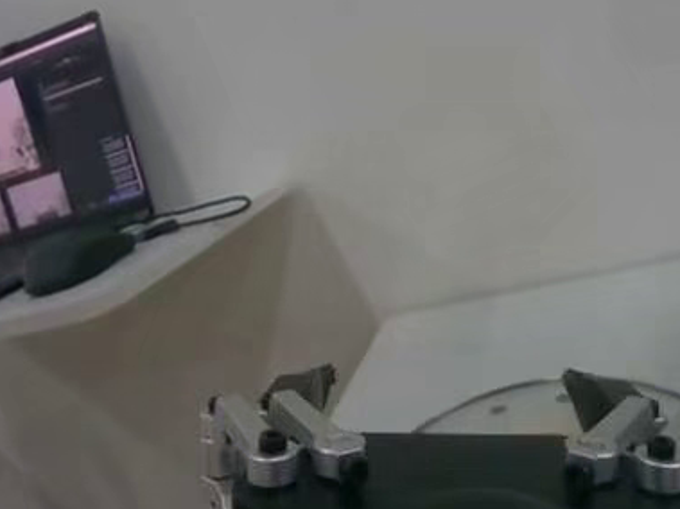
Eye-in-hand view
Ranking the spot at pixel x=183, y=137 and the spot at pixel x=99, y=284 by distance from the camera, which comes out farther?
spot at pixel x=183, y=137

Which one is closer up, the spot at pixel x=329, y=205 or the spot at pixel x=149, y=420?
spot at pixel x=329, y=205

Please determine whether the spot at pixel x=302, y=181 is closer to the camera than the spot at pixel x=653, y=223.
no

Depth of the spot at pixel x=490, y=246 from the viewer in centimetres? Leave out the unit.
68

